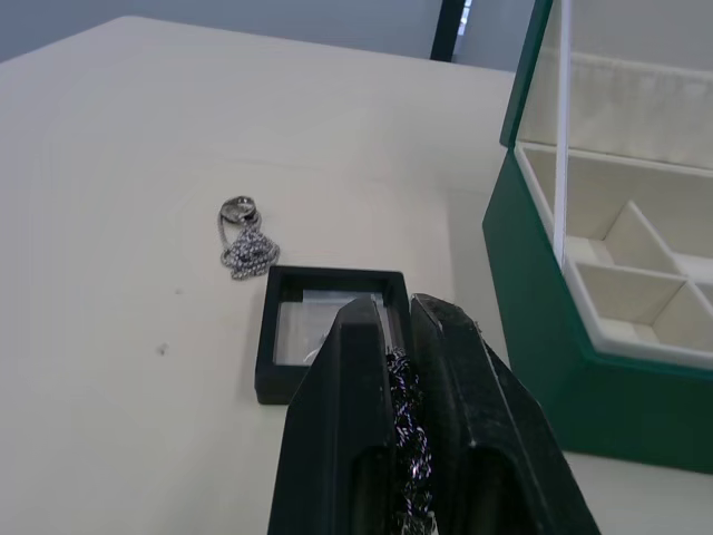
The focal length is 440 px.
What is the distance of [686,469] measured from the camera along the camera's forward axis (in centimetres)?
17.2

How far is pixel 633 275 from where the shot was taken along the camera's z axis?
0.217 m

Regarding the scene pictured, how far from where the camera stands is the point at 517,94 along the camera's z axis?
0.266 metres

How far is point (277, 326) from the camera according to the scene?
205 mm

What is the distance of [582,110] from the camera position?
0.909 ft

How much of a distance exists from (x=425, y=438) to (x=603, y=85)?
0.284m

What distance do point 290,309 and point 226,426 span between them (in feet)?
0.227

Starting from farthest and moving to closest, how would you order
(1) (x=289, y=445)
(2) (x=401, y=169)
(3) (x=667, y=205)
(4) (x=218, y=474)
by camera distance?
(2) (x=401, y=169) > (3) (x=667, y=205) > (4) (x=218, y=474) > (1) (x=289, y=445)

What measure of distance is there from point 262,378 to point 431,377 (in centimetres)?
11.5

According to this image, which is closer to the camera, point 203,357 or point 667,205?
point 203,357

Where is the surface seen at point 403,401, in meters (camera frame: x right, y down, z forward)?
(0.009, 0.024, 0.078)

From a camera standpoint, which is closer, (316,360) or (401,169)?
(316,360)

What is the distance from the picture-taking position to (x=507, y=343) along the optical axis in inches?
8.68

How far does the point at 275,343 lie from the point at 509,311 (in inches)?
4.64

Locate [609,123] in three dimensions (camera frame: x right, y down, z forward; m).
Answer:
(0.164, -0.093, 0.279)

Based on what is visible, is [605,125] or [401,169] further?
[401,169]

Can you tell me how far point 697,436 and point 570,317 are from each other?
0.065 metres

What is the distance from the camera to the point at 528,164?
246 millimetres

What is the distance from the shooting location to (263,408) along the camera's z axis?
7.16 inches

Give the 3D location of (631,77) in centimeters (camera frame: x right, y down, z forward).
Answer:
(17.2, -11.8, 26.9)

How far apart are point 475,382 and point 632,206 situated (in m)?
0.266

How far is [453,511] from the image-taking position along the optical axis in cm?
6.1

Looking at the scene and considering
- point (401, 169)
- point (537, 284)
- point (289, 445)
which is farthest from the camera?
point (401, 169)
